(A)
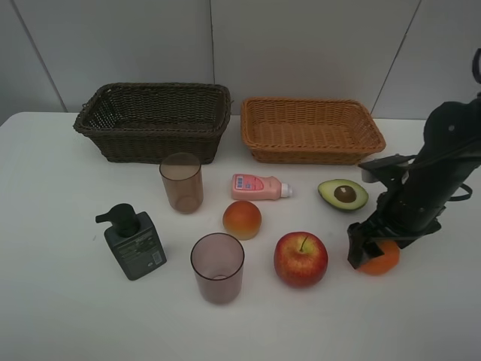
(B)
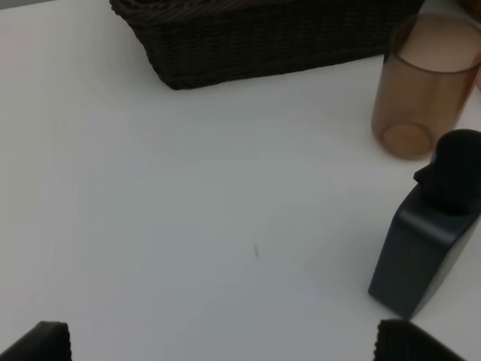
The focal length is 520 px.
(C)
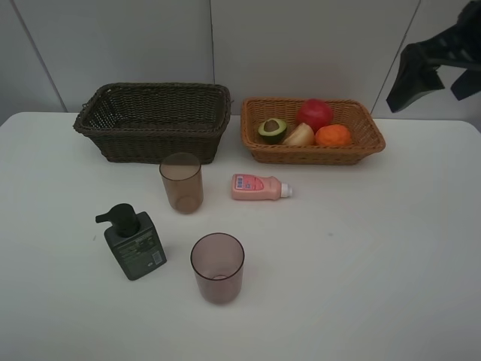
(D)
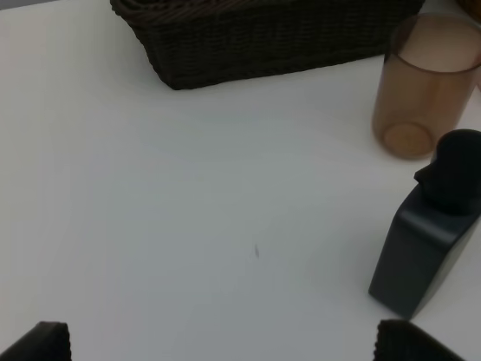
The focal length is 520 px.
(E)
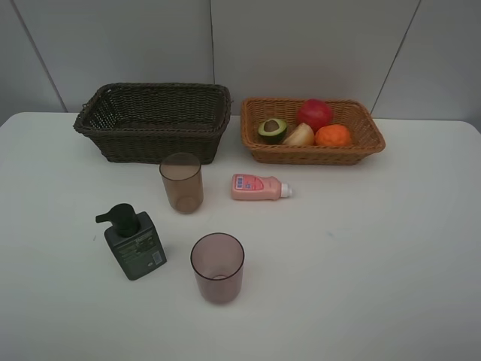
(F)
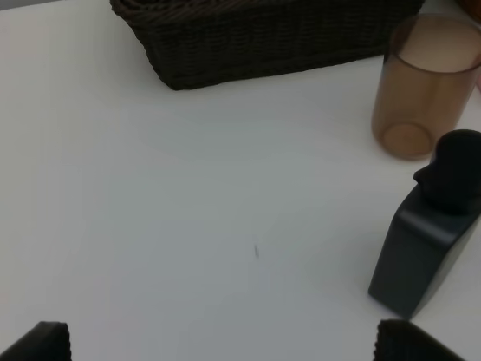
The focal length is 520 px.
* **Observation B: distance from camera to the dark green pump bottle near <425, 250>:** 28.6 centimeters.
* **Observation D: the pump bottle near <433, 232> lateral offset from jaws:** Right 11.6 centimeters.
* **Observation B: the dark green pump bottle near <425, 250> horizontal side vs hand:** Right.
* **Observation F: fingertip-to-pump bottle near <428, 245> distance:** 19.5 centimeters.
